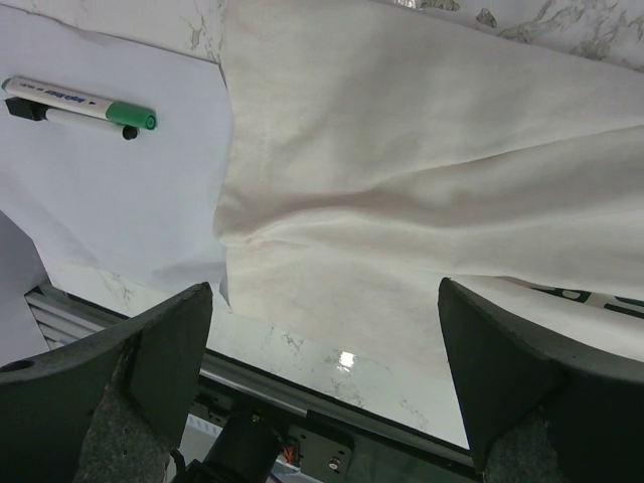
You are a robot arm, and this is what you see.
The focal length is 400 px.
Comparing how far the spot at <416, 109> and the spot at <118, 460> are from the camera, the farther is the spot at <416, 109>.
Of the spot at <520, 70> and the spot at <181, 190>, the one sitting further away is the spot at <181, 190>.
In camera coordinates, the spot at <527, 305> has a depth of 9.1 inches.
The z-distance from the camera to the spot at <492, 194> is 8.1 inches.
